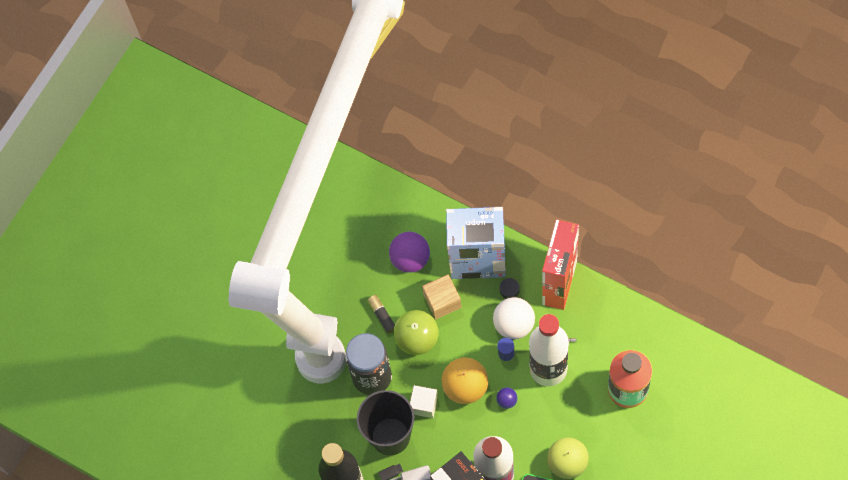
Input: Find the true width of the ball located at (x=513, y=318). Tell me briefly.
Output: 0.06 m
